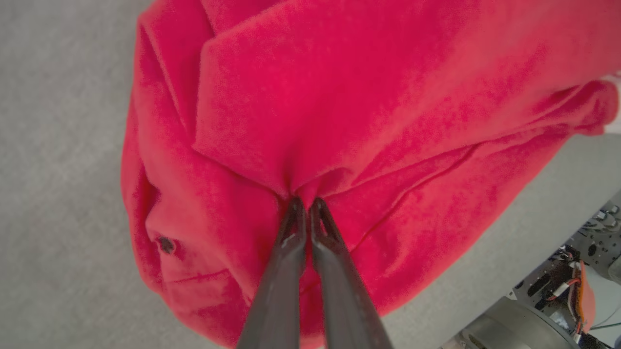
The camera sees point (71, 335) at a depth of 119 mm.
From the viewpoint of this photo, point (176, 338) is 129 mm away.
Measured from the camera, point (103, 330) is 121 mm away.
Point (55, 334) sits 119 mm from the camera.
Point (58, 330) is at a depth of 118 mm.
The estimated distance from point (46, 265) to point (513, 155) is 240 mm.
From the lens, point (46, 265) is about 101 mm away.
